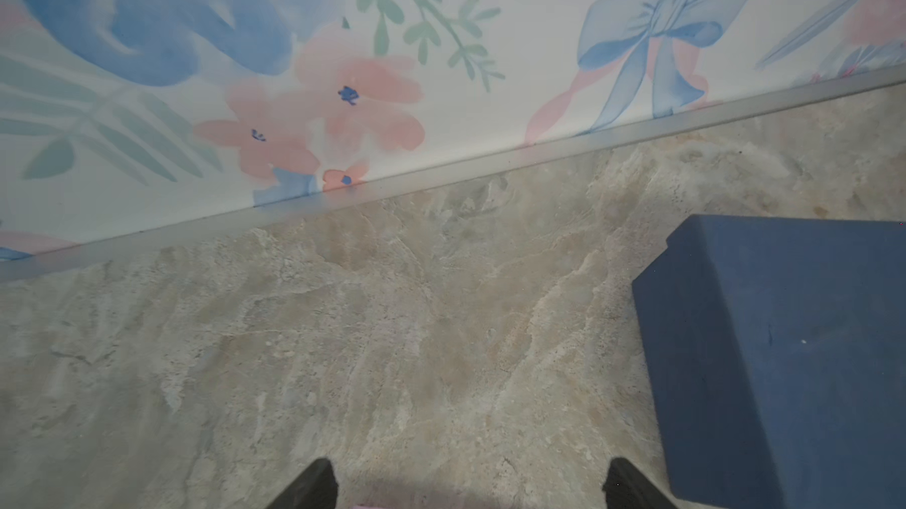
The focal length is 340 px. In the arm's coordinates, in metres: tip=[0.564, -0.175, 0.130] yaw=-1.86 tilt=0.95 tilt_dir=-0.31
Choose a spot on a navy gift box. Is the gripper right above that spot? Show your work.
Navy gift box: at (801, 321)
Spot straight below the gripper: (471, 468)
Offset right in the picture ≈ 0.152 m
Offset up in the picture ≈ 0.056 m
Picture right, in the arm's axes = (cos(yaw), sin(yaw)) = (cos(-1.86), sin(-1.86)) = (-0.285, -0.958)
Picture up, in the arm's axes = (-sin(yaw), cos(yaw)) = (0.958, -0.285)
Move = offset right × picture right + offset up × picture up = 0.152 × (-0.285, -0.958) + 0.056 × (0.958, -0.285) = (0.010, -0.162) m
Goal = tip + move = (0.564, -0.175) + (0.010, -0.162) = (0.574, -0.337) m
Length of the move = √(0.010² + (-0.162)²) = 0.162 m
Lined up (within 0.02 m)? 0.162 ≥ 0.02, so no
